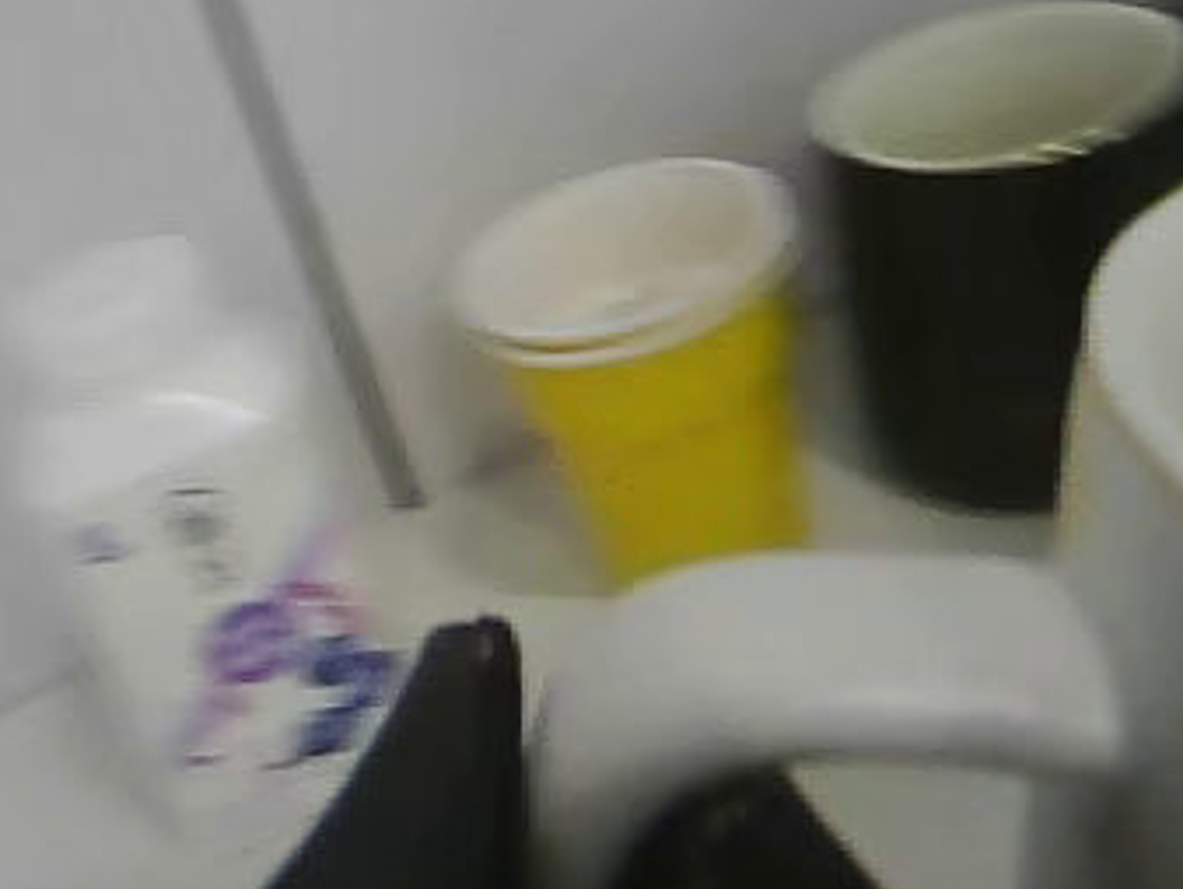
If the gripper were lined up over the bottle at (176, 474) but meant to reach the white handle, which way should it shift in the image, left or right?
right

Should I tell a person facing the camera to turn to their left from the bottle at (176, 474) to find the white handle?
yes

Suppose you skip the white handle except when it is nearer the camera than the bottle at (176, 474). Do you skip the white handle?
no

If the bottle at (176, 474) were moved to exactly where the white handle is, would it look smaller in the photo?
no

